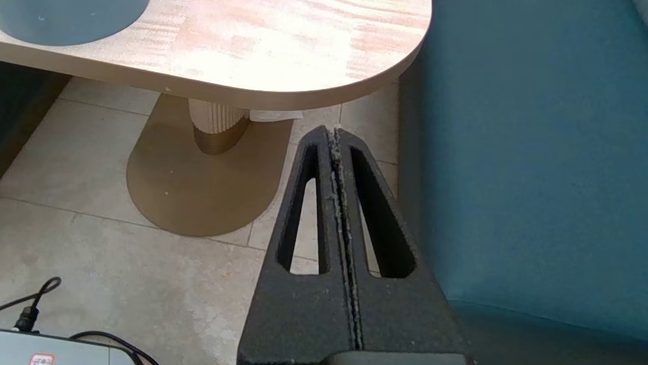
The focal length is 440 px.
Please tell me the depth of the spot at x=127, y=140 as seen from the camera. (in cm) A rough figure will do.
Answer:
I'd estimate 111 cm.
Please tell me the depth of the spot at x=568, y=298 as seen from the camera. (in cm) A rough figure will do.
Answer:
I'd estimate 60 cm.
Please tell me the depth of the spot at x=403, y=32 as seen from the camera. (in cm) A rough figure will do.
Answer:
I'd estimate 37 cm.
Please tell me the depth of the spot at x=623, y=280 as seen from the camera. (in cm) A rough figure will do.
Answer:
I'd estimate 62 cm.
